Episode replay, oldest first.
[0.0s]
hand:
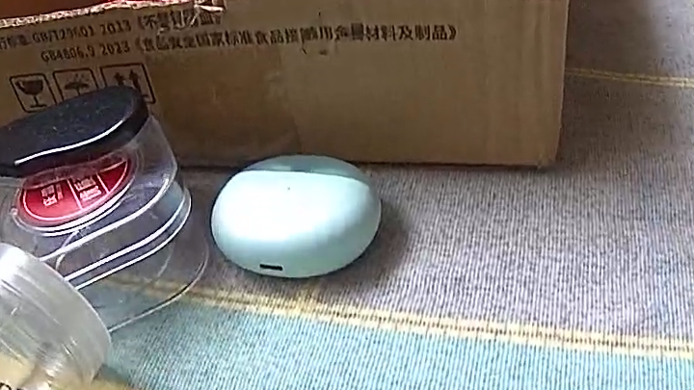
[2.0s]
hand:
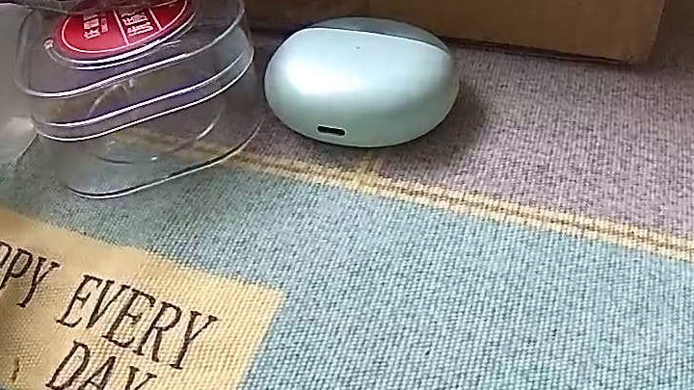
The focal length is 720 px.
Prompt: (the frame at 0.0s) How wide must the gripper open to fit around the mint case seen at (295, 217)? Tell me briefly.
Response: Maybe 5.9 centimeters.

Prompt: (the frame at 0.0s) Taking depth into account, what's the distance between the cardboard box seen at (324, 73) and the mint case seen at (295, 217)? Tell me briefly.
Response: Just about 5.4 centimeters.

